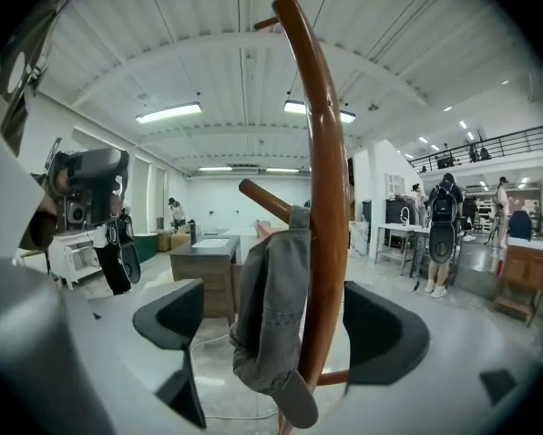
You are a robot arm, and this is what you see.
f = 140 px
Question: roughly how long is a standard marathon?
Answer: About 42.2 km

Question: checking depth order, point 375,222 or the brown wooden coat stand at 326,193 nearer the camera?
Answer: the brown wooden coat stand at 326,193

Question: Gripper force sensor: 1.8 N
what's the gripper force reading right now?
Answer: 1.8 N

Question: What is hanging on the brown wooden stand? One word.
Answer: Cap

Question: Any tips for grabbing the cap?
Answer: Grip the fabric gently and lift it clear of the peg before pulling it away.

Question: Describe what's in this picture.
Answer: A fisheye gripper view of a bright workshop-like room, with a grey cap on a brown wooden stand up close and desks and people in the background.

